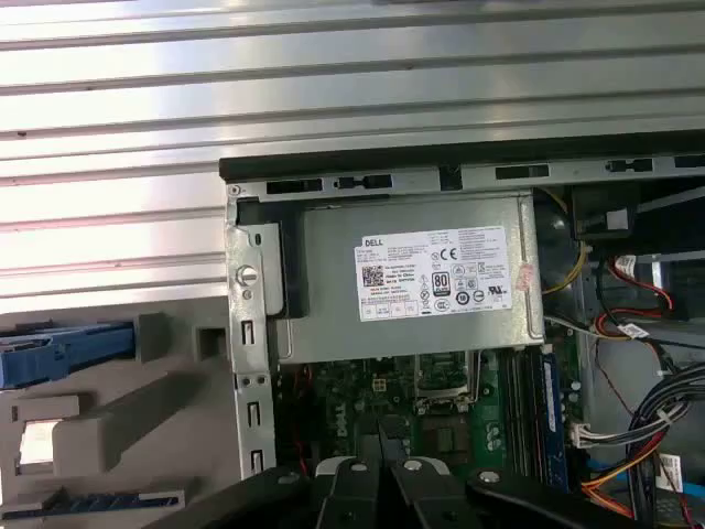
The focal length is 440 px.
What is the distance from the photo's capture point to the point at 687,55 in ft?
1.301

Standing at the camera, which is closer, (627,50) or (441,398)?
(441,398)

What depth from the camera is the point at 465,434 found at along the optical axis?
1.169ft

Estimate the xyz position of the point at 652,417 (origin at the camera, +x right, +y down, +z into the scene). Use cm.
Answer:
(21.9, 10.7, 31.2)

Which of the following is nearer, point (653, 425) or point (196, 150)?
point (653, 425)

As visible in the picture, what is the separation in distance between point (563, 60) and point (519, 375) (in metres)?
0.285

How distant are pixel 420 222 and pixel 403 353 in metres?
0.066

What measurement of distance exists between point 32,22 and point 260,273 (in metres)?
0.371

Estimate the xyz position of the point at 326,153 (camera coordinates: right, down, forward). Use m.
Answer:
(-0.011, -0.056, 0.211)

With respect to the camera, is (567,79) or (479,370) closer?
(479,370)

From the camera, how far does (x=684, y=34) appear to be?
39.7 cm

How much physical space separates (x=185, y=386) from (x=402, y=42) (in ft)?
1.165

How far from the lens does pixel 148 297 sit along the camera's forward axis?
0.375 metres

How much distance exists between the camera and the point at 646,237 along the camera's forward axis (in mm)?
296

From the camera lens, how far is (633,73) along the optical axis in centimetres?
39.4

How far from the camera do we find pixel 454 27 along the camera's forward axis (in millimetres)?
392

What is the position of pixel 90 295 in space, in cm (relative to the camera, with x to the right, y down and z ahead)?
(-22.4, 2.3, 37.4)

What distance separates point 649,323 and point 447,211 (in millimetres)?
182

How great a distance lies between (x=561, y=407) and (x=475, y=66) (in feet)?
0.985

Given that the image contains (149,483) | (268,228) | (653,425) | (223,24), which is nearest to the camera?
(268,228)

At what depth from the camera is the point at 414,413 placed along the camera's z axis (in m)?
0.353

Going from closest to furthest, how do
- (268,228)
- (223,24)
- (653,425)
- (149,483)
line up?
(268,228) → (653,425) → (149,483) → (223,24)

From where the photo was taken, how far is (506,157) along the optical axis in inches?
8.36
